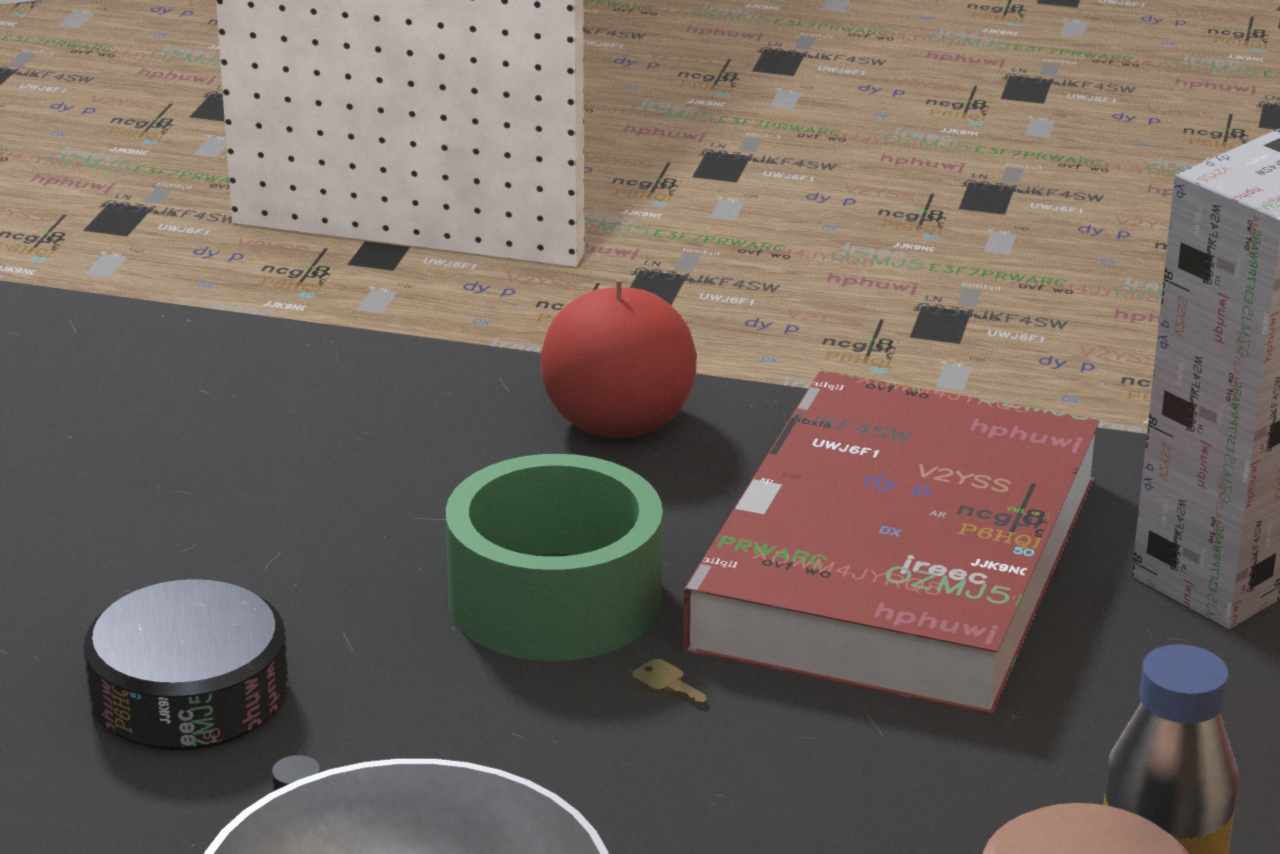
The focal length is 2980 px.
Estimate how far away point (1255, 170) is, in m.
1.27
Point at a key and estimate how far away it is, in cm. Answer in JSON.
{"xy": [665, 681], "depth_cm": 129.0}
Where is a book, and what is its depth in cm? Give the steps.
Pixel: (894, 541)
Edges: (737, 503), (1054, 569)
Apparent span = sqrt((1054 - 737)^2 + (569 - 503)^2) = 324 px
Real span: about 14.8 cm
Depth = focal length * real span / apparent span = 2980 * 14.8 / 324 = 136.1 cm
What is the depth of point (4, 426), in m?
1.48
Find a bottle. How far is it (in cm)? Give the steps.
Pixel: (1178, 751)
Edges: (1165, 830), (1188, 645)
Apparent span = sqrt((1188 - 1165)^2 + (830 - 645)^2) = 186 px
Real span: about 6.6 cm
Depth = focal length * real span / apparent span = 2980 * 6.6 / 186 = 105.7 cm
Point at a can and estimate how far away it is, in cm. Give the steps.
Pixel: (186, 664)
Edges: (86, 672), (286, 657)
Apparent span = sqrt((286 - 86)^2 + (672 - 657)^2) = 201 px
Real span: about 8.3 cm
Depth = focal length * real span / apparent span = 2980 * 8.3 / 201 = 123.1 cm
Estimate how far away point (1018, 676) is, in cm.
130.1
